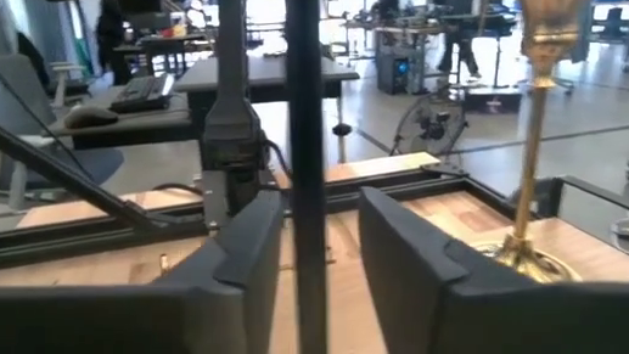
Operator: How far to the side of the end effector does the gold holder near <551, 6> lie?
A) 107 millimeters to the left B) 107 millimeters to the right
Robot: B
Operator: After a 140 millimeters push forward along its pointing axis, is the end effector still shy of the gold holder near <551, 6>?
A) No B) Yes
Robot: A
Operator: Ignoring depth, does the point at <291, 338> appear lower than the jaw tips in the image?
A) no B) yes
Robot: B
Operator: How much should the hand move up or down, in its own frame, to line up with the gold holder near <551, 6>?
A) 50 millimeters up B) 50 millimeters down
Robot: A
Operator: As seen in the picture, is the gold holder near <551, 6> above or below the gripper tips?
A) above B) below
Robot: A
